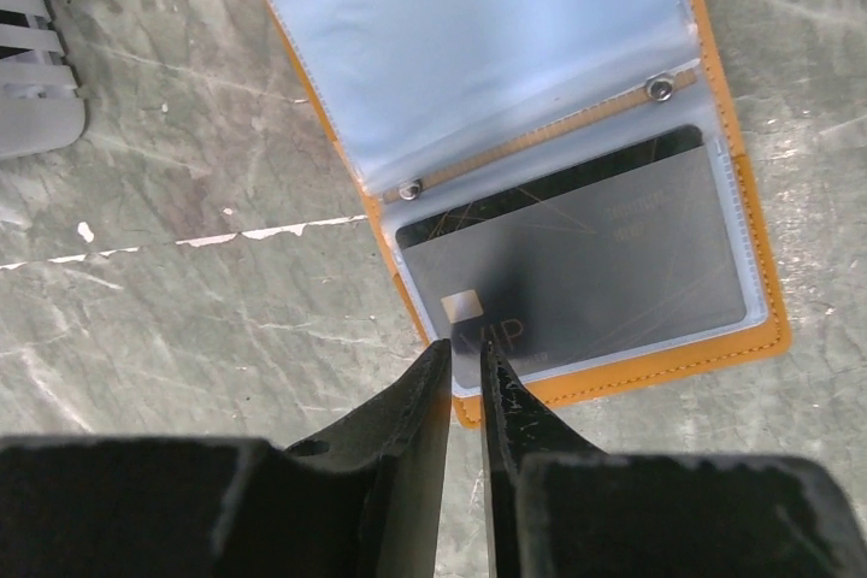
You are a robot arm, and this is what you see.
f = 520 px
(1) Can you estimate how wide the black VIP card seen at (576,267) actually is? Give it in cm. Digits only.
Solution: 5.4
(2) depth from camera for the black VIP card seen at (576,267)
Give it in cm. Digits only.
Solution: 14.3
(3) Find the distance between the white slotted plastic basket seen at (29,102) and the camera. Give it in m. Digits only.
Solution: 0.148
